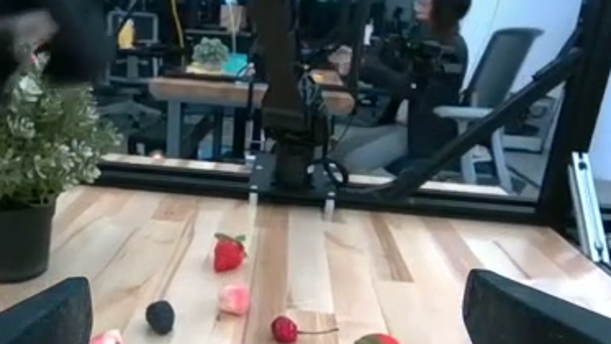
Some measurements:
(1) How far away from the viewer does the seated person at (431, 46) sit?
(1) 242.5 centimetres
(2) 560.7 centimetres
(3) 852.6 centimetres
(4) 368.8 centimetres
Solution: 1
(2) Quick one: depth of point (567, 87)?
(1) 83.0 centimetres
(2) 50.7 centimetres
Solution: 1
(3) Quick one: depth of point (520, 4)?
(1) 2112.8 centimetres
(2) 481.7 centimetres
(3) 788.5 centimetres
(4) 1290.7 centimetres
Solution: 2
(4) what depth is point (574, 197) at
(1) 42.7 centimetres
(2) 81.2 centimetres
Solution: 2
(5) Are the camera and point (426, 179) separated by more than 39 centimetres?
(1) No
(2) Yes
Solution: 2
(6) Judging by depth only, is point (592, 79) nearer to the viewer than point (384, 284)?
(1) No
(2) Yes
Solution: 1
(7) Taking depth into account, what's the distance between the seated person at (431, 46) and point (426, 179)?
(1) 370.9 centimetres
(2) 803.2 centimetres
(3) 171.3 centimetres
Solution: 3
